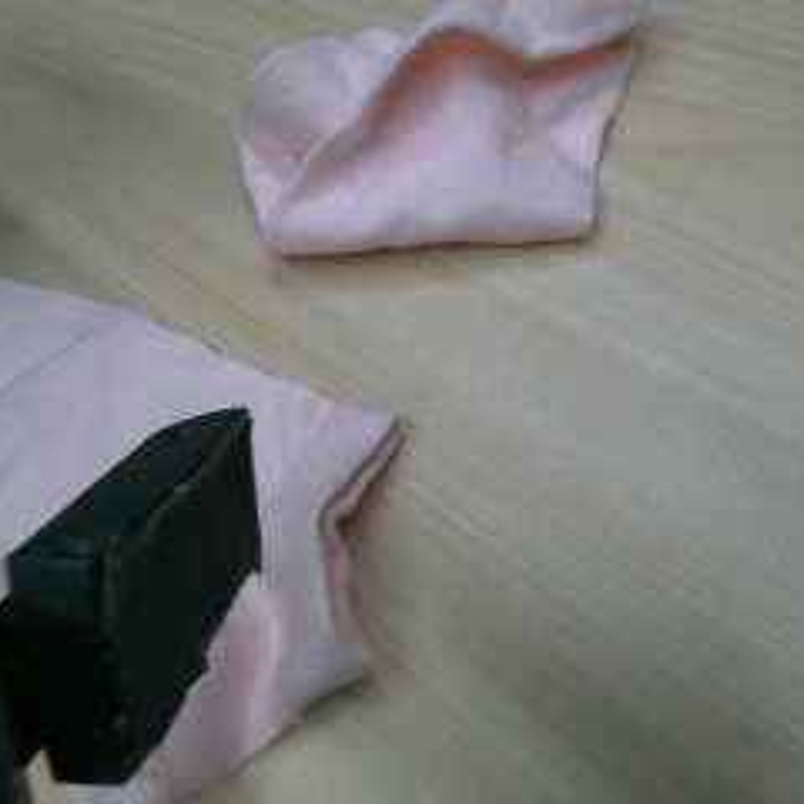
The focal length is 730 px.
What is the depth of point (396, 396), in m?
0.169
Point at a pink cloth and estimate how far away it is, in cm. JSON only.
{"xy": [420, 139], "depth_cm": 18.3}
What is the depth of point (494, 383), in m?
0.166
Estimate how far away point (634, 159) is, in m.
0.193
